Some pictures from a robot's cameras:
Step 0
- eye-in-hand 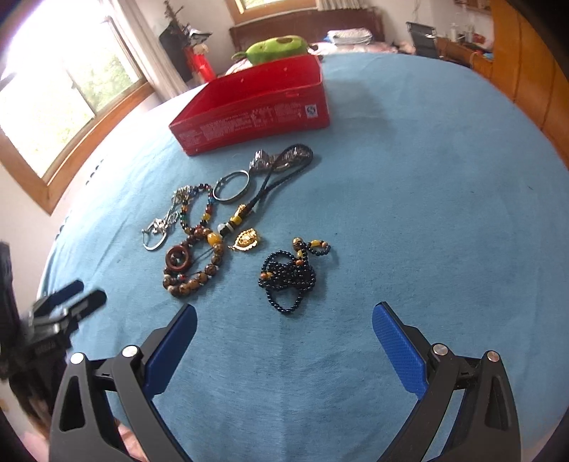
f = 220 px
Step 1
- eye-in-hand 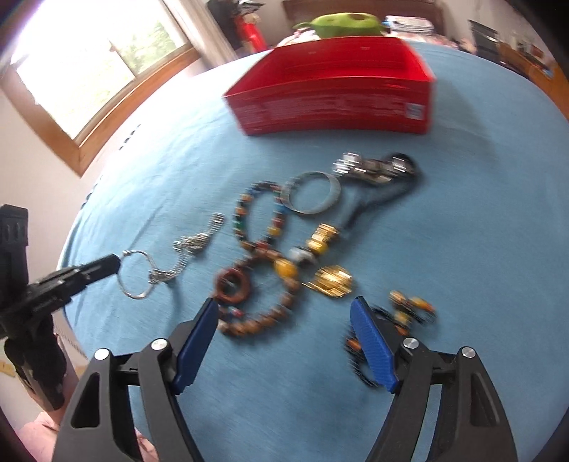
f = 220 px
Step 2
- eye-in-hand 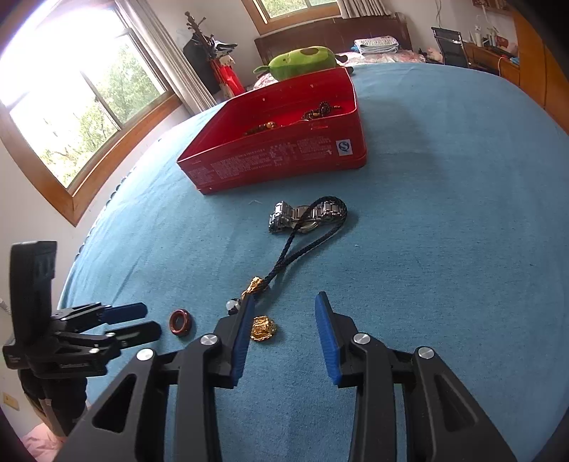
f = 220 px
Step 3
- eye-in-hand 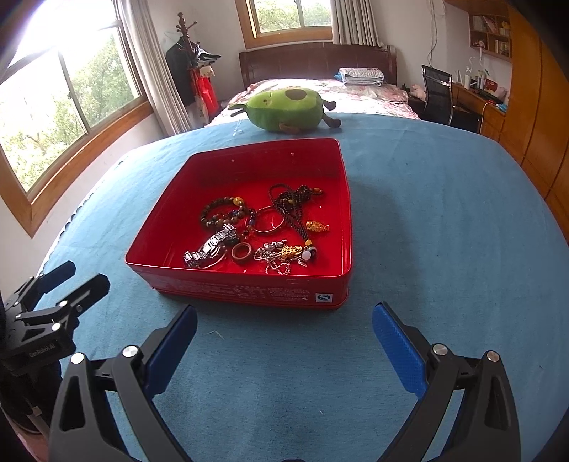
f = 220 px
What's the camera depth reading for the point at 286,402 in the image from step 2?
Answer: Approx. 0.128 metres
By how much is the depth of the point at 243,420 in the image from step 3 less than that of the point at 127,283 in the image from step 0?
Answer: 0.077 metres
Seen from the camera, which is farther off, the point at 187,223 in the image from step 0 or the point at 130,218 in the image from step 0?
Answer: The point at 130,218 in the image from step 0
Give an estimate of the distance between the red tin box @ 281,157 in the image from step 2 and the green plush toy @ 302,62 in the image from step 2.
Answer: Approx. 0.401 metres
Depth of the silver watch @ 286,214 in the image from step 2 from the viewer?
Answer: Approx. 0.203 metres
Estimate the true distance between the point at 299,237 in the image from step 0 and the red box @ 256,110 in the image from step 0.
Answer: Approx. 0.193 metres
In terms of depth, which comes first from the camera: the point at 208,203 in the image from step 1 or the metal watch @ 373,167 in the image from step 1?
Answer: The metal watch @ 373,167 in the image from step 1
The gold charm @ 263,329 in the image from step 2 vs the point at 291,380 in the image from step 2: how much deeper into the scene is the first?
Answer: Approx. 0.023 metres
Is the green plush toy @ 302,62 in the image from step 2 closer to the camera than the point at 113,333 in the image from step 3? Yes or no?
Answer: No
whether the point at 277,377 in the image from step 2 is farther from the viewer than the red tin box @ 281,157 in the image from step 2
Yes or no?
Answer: No
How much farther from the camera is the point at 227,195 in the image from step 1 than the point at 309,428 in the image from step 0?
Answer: 0.121 metres
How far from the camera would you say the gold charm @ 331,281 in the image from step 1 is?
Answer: Approx. 0.158 metres
